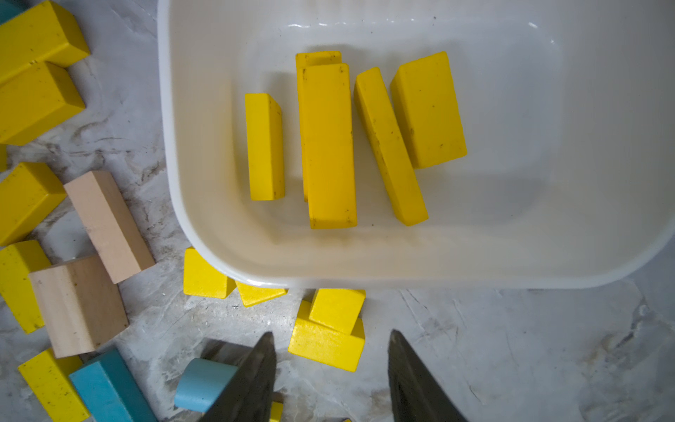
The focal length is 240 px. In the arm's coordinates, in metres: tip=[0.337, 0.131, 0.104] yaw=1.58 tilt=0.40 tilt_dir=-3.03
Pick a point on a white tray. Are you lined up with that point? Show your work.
White tray: at (552, 210)
Going straight down, the gripper lands at: (337, 287)
Offset right in the picture ~ 0.143 m
Offset up in the picture ~ 0.047 m
Picture right, in the arm's axes = (cos(yaw), sin(yaw)) = (cos(1.58), sin(1.58)) = (-0.009, 1.000)
Picture up, in the arm's axes = (-sin(yaw), cos(yaw)) = (-1.000, -0.009)
Move = offset right * picture right + offset up * picture up = 0.143 * (-0.009, 1.000) + 0.047 * (-1.000, -0.009) = (-0.048, 0.143) m
Target = tip + move = (0.337, 0.131) + (-0.048, 0.143) = (0.289, 0.274) m
Length of the move = sqrt((-0.048)**2 + 0.143**2) = 0.151 m
Lined up (within 0.02 m)? 0.151 >= 0.02, so no
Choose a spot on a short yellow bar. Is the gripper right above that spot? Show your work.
Short yellow bar: at (329, 144)
Going straight down, the gripper lands at: (337, 287)
Offset right in the picture ~ -0.006 m
Offset up in the picture ~ 0.083 m
Picture right, in the arm's axes = (cos(yaw), sin(yaw)) = (cos(1.58), sin(1.58)) = (-0.009, 1.000)
Picture up, in the arm's axes = (-sin(yaw), cos(yaw)) = (-1.000, -0.009)
Move = offset right * picture right + offset up * picture up = -0.006 * (-0.009, 1.000) + 0.083 * (-1.000, -0.009) = (-0.083, -0.007) m
Target = tip + move = (0.337, 0.131) + (-0.083, -0.007) = (0.254, 0.124) m
Length of the move = sqrt((-0.083)**2 + (-0.007)**2) = 0.083 m
Lined up (within 0.02 m)? 0.083 >= 0.02, so no
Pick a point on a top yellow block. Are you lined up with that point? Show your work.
Top yellow block: at (423, 87)
Going straight down, the gripper lands at: (337, 287)
Offset right in the picture ~ 0.048 m
Offset up in the picture ~ 0.114 m
Picture right, in the arm's axes = (cos(yaw), sin(yaw)) = (cos(1.58), sin(1.58)) = (-0.009, 1.000)
Picture up, in the arm's axes = (-sin(yaw), cos(yaw)) = (-1.000, -0.009)
Move = offset right * picture right + offset up * picture up = 0.048 * (-0.009, 1.000) + 0.114 * (-1.000, -0.009) = (-0.114, 0.047) m
Target = tip + move = (0.337, 0.131) + (-0.114, 0.047) = (0.223, 0.178) m
Length of the move = sqrt((-0.114)**2 + 0.047**2) = 0.123 m
Lined up (within 0.02 m)? 0.123 >= 0.02, so no
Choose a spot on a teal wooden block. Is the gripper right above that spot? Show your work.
Teal wooden block: at (104, 383)
Going straight down, the gripper lands at: (337, 287)
Offset right in the picture ~ -0.180 m
Offset up in the picture ~ -0.081 m
Picture right, in the arm's axes = (cos(yaw), sin(yaw)) = (cos(1.58), sin(1.58)) = (-0.009, 1.000)
Picture up, in the arm's axes = (-sin(yaw), cos(yaw)) = (-1.000, -0.009)
Move = offset right * picture right + offset up * picture up = -0.180 * (-0.009, 1.000) + (-0.081) * (-1.000, -0.009) = (0.083, -0.179) m
Target = tip + move = (0.337, 0.131) + (0.083, -0.179) = (0.420, -0.048) m
Length of the move = sqrt(0.083**2 + (-0.179)**2) = 0.197 m
Lined up (within 0.02 m)? 0.197 >= 0.02, so no
